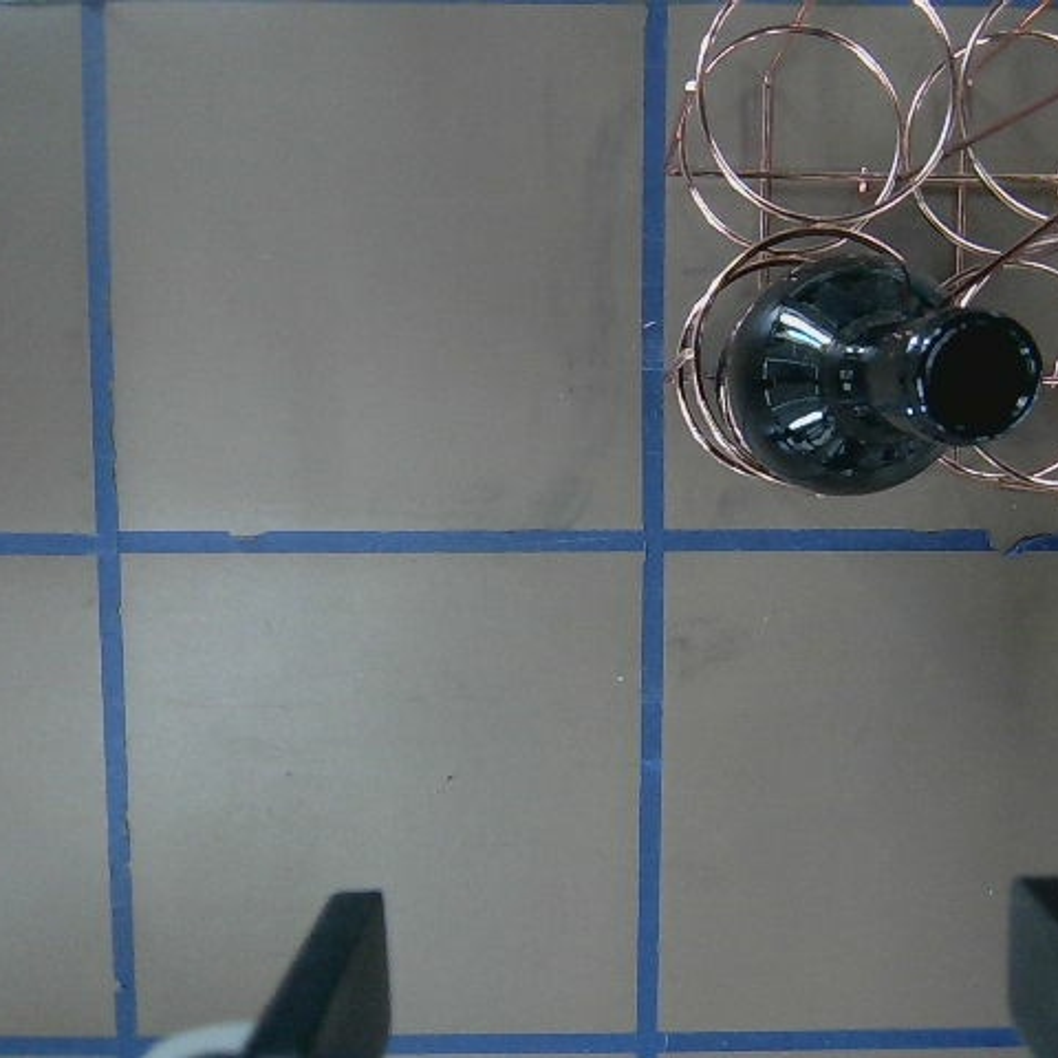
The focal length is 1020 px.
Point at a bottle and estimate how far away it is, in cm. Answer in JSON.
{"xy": [854, 375], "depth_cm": 26.1}
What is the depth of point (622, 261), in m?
0.45
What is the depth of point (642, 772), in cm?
47.2
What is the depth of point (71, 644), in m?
0.46
